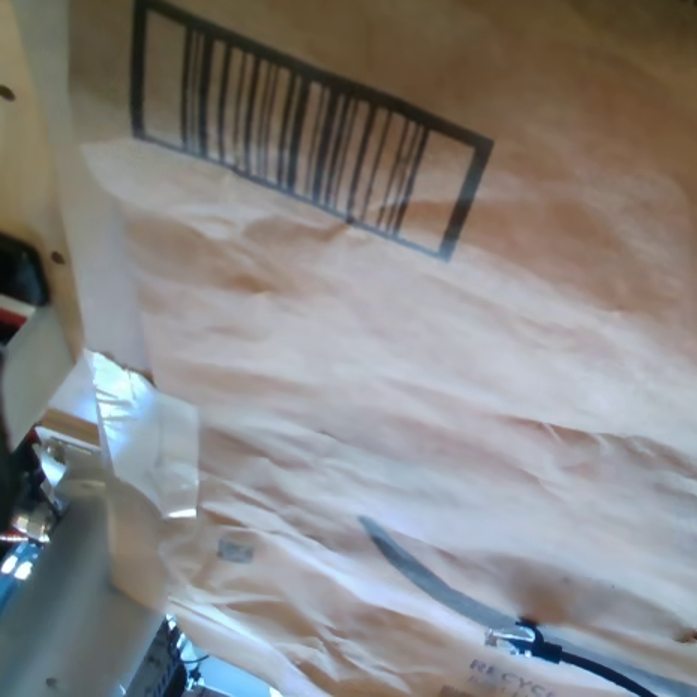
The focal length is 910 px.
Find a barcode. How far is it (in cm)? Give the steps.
Pixel: (306, 126)
Edges: (131, 60), (472, 204)
Span in pixels = √((472 - 131)² + (204 - 60)²) = 370 px
Real span ≈ 7.1 cm
Distance from the camera = focal length · real span / span in pixels = 910 · 7.1 / 370 = 17.5 cm
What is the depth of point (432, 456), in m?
0.333
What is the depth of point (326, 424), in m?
0.338
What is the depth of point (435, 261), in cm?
20.8
